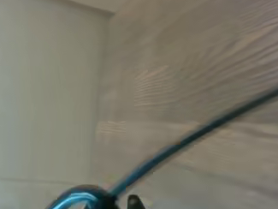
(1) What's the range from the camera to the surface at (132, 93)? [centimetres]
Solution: 72.0 centimetres
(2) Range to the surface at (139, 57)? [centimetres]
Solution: 71.1 centimetres
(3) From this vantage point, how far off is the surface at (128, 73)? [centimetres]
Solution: 76.6 centimetres
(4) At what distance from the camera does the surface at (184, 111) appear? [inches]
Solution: 19.5 inches
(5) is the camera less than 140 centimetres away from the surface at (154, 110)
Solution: yep
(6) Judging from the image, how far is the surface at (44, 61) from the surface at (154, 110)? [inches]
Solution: 19.8 inches
